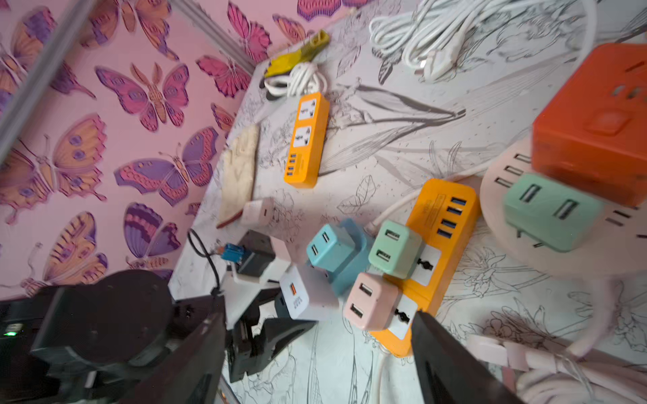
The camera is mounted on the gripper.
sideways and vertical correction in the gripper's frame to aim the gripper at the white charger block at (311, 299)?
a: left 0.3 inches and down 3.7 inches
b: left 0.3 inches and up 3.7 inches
a
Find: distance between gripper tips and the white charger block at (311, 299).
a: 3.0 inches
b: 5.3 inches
b
